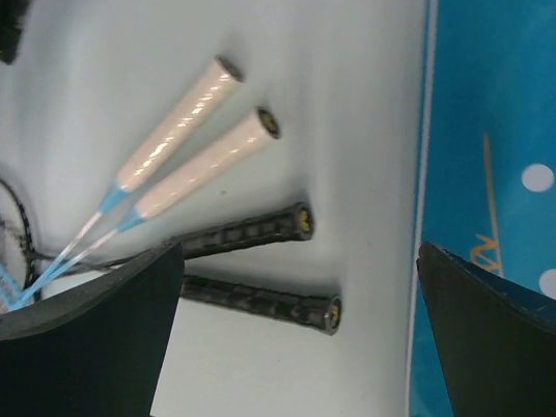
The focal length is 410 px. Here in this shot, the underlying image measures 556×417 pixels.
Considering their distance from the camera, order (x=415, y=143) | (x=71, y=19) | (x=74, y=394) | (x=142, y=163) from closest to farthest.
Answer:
(x=74, y=394)
(x=415, y=143)
(x=142, y=163)
(x=71, y=19)

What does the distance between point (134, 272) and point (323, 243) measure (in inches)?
9.02

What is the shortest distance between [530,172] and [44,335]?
251 mm

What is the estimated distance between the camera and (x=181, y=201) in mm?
404

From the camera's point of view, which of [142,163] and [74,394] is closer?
[74,394]

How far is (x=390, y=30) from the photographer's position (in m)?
0.287

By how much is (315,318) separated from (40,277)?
365 millimetres

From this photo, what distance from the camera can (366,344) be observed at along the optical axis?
12.45 inches

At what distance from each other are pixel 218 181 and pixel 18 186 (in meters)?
0.341

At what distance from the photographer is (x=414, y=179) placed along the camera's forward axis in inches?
11.29

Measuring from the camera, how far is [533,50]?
0.224 meters

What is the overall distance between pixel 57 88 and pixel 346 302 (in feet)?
1.391

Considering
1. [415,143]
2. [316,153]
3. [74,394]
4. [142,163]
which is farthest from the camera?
[142,163]

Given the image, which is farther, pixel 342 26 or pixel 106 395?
pixel 342 26

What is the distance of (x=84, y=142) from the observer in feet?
1.570

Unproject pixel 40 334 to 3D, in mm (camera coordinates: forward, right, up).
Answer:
(73, -41, -22)

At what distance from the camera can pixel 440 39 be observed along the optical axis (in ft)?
0.818

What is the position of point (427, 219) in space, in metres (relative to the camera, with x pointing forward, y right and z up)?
(0.266, 0.101, -0.007)

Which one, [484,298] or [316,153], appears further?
[316,153]

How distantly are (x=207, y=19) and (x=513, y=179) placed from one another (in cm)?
29.3

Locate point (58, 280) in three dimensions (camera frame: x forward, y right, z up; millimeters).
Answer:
(525, -275, -91)

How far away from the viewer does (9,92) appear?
55.0cm

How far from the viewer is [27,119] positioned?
0.534 meters
